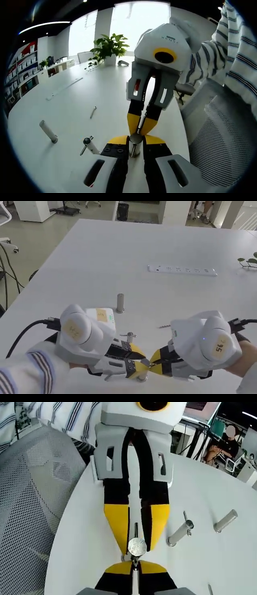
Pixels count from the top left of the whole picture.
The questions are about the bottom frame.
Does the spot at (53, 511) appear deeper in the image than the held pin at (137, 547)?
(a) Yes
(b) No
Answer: (a) Yes
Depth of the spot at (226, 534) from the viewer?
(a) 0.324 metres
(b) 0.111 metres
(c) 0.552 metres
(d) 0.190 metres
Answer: (d) 0.190 metres
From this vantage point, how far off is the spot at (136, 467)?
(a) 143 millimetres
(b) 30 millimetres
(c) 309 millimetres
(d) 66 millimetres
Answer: (c) 309 millimetres
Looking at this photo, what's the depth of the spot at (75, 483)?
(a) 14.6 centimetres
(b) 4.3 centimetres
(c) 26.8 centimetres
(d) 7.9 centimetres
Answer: (c) 26.8 centimetres
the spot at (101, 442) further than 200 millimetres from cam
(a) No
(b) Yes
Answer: (a) No
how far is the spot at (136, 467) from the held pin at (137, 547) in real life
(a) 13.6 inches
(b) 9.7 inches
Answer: (b) 9.7 inches
